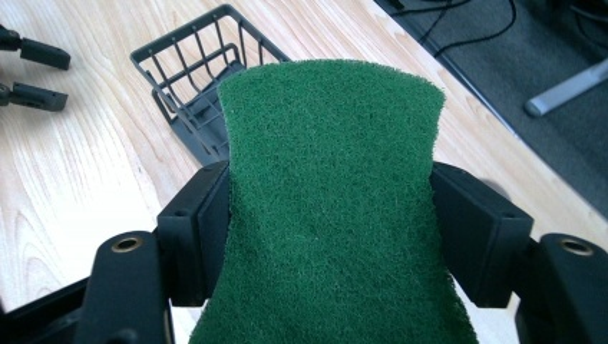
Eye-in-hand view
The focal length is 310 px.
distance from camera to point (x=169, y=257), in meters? Somewhere near 0.068 meters.
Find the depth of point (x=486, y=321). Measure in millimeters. The depth is 263 millimeters.
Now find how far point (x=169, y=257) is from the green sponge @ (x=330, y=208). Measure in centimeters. Approximately 4.0 centimeters.
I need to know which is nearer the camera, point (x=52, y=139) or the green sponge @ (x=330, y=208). The green sponge @ (x=330, y=208).
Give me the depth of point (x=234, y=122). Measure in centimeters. Estimated at 9.1 centimeters.
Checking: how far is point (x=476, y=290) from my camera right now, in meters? The camera is 0.072 meters from point (x=476, y=290).
